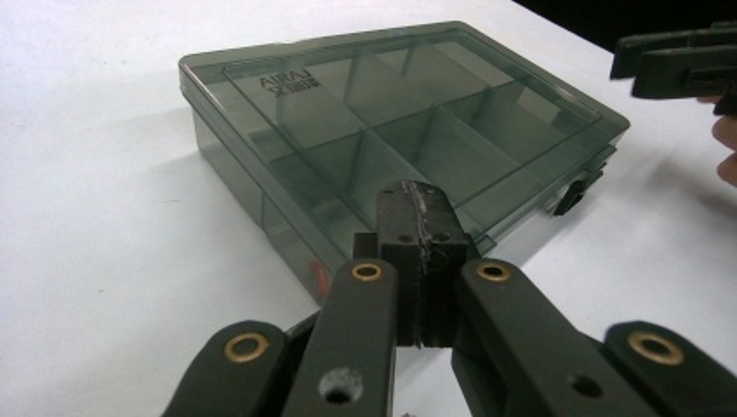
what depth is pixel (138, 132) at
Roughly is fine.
approx. 0.19 m
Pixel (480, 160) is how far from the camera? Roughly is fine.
approx. 0.17 m
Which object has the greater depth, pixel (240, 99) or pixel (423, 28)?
pixel (423, 28)
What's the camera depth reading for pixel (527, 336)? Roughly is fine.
approx. 0.06 m
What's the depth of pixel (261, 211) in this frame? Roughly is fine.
approx. 0.15 m
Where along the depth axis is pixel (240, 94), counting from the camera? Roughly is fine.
approx. 0.16 m
